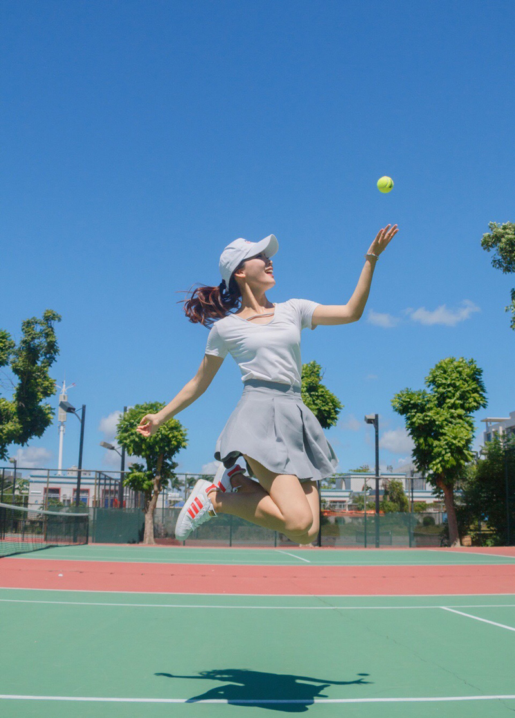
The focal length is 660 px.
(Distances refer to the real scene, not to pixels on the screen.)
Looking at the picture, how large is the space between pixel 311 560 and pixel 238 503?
14945 mm

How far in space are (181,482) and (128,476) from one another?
183cm

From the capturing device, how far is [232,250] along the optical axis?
3.83 meters

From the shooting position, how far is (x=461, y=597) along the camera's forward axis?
1016cm

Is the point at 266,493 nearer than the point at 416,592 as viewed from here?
Yes

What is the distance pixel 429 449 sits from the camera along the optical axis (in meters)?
23.7

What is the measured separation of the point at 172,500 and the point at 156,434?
11.2ft

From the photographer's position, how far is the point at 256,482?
3.48 metres

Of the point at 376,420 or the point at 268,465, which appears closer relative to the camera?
the point at 268,465

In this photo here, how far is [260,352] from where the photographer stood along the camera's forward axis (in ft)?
11.5

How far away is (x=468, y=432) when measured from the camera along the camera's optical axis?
23.4 meters

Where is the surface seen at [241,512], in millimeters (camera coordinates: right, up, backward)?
(-81, -787, -3369)

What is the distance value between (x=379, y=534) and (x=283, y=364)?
20842 mm

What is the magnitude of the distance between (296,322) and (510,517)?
2299 cm

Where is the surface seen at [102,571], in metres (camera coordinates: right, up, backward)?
(-3.16, -4.33, -13.43)

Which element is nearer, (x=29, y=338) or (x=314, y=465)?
(x=314, y=465)

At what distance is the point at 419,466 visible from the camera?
24.2m

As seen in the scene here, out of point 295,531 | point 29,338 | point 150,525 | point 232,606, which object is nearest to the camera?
point 295,531

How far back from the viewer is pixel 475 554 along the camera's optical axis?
19.7 metres

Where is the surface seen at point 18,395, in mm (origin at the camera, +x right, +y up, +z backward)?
(-10079, -1519, -27766)

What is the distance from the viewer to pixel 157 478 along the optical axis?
22062 mm

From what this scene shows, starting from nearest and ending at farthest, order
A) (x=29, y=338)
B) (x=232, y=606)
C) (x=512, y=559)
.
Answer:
1. (x=232, y=606)
2. (x=512, y=559)
3. (x=29, y=338)

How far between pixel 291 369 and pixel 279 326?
9.6 inches
